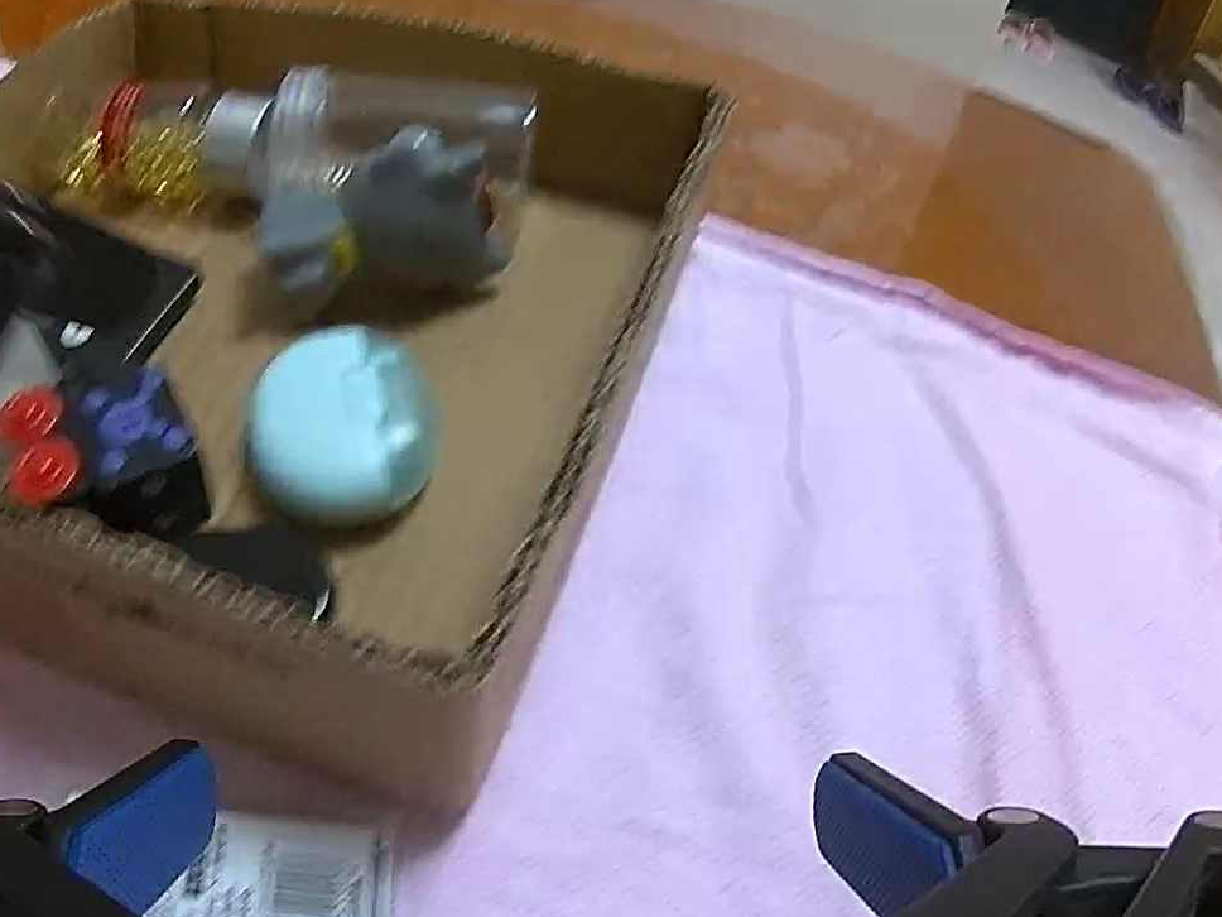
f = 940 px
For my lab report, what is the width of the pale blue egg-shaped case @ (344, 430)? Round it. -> 2 in
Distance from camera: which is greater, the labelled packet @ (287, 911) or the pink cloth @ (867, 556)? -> the pink cloth
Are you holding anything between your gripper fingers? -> No, they're open and empty.
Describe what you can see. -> An open cardboard box holding a pale blue rounded object, a clear plastic bottle, a grey toy-like item and other small things sits on a pink cloth, with my two blue-padded gripper fingers in front.
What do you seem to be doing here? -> I seem to be picking items out of a box or putting them into it.
